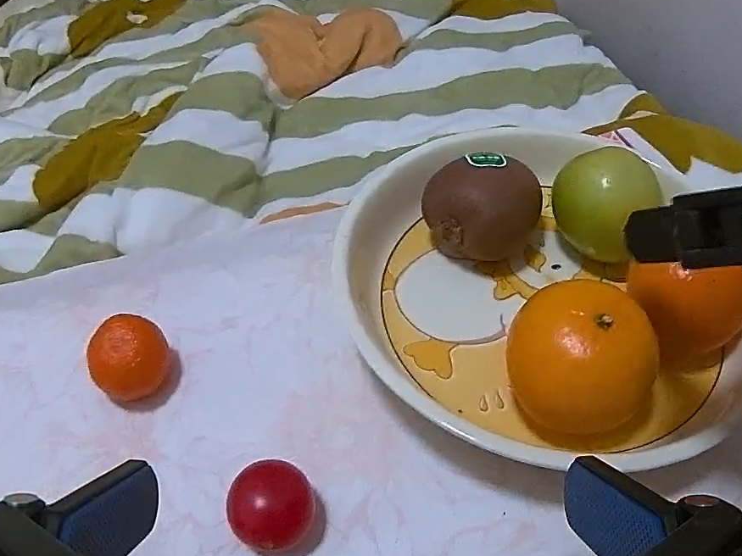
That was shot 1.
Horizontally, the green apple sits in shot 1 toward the right.
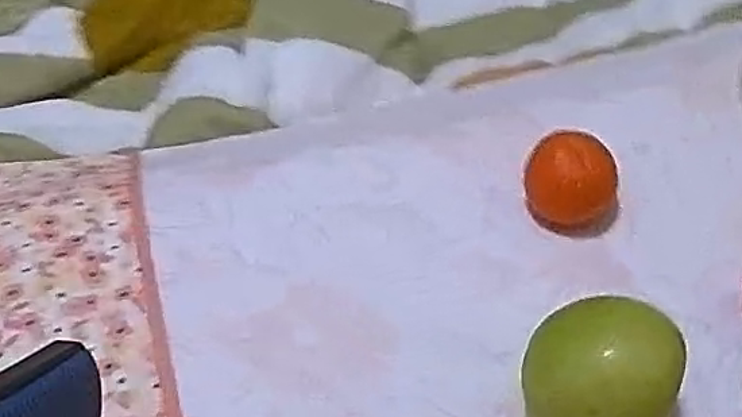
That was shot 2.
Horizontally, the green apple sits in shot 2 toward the right.
